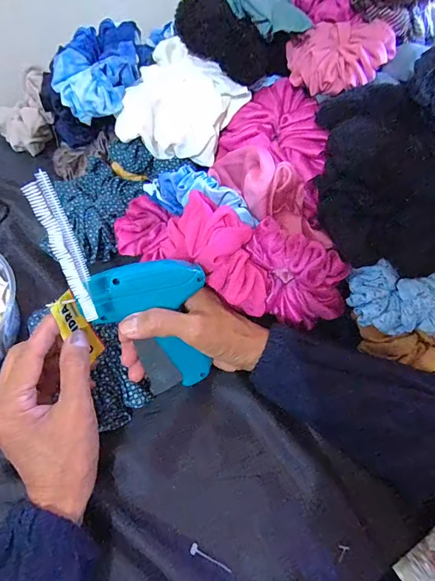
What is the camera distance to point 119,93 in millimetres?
400

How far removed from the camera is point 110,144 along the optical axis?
18.03 inches

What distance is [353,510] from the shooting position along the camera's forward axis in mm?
305

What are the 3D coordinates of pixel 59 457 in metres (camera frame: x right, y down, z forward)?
(-0.106, 0.111, 0.247)

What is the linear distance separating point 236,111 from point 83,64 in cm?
17.7

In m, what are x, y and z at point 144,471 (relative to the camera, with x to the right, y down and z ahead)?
(-0.061, 0.151, 0.309)

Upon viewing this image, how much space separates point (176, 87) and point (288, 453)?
0.380m

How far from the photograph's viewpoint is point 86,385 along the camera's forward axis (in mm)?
273

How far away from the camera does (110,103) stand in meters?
0.404

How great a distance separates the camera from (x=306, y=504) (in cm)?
30.2

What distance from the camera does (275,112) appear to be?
1.273 feet

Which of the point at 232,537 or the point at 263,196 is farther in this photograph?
the point at 263,196

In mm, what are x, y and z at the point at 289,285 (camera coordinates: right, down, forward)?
(70, -5, 360)

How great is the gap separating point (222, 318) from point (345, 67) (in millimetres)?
265

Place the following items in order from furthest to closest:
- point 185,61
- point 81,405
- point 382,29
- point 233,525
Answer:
point 185,61
point 382,29
point 233,525
point 81,405

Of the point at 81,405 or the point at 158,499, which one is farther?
the point at 158,499

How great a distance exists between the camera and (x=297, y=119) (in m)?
0.381

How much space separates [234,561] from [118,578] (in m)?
0.084

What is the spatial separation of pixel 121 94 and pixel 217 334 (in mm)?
290

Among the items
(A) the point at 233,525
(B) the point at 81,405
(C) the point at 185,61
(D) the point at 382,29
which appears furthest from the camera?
(C) the point at 185,61

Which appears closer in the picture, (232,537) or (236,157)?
(232,537)

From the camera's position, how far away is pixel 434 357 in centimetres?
33.4

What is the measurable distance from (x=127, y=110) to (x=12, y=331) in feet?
0.850
